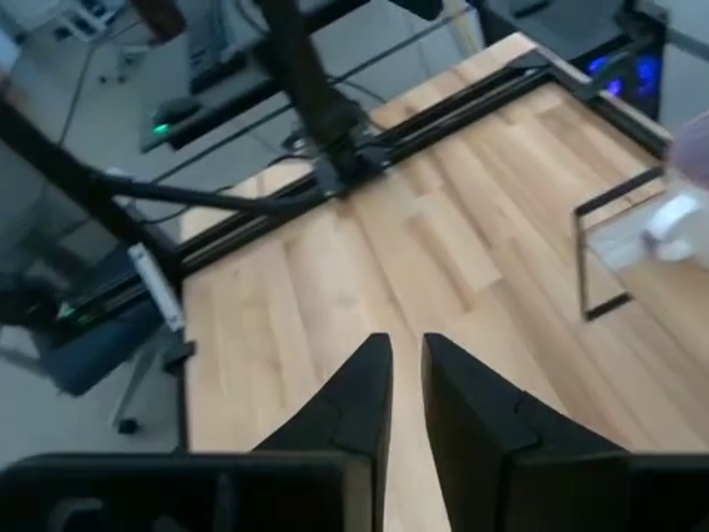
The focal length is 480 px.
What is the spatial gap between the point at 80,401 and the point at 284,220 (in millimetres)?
1772

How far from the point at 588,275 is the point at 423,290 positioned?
0.679 ft

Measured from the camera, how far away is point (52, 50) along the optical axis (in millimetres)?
5378

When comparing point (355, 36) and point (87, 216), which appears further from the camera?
point (355, 36)

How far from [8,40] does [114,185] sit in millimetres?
5829

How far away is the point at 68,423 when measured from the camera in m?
2.04

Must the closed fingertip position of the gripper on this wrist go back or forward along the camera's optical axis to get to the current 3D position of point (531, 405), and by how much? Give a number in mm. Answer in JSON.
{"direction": "back", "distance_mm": 38}

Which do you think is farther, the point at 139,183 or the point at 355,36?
the point at 355,36

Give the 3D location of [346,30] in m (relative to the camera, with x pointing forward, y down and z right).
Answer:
(3.630, -1.783, -0.059)

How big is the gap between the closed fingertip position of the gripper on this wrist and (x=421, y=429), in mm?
459

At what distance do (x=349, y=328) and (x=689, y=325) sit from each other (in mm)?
408

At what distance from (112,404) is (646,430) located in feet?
6.72

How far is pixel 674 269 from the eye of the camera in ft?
1.23

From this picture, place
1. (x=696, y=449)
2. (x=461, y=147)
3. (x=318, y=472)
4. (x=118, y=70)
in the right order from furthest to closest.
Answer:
(x=118, y=70), (x=461, y=147), (x=696, y=449), (x=318, y=472)

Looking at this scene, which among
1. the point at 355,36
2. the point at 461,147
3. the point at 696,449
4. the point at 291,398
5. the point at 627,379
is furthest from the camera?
the point at 355,36

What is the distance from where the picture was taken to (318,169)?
0.88 m

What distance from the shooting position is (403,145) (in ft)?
2.77

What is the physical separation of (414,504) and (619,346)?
273 millimetres

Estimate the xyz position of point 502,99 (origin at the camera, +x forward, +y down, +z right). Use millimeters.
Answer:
(822, -288, 258)

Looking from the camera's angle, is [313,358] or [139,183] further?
[139,183]

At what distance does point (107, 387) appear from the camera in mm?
2088

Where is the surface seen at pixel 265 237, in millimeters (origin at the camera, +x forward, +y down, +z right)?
(863, -51, -159)

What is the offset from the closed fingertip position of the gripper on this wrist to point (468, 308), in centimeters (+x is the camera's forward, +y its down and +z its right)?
(49.6, 3.4, 13.2)

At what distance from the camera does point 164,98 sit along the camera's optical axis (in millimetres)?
1242

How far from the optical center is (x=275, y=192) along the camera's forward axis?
90.0 centimetres

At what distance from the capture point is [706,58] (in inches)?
76.53

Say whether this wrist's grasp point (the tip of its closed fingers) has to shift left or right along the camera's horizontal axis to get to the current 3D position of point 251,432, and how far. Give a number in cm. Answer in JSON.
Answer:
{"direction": "left", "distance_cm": 14.6}
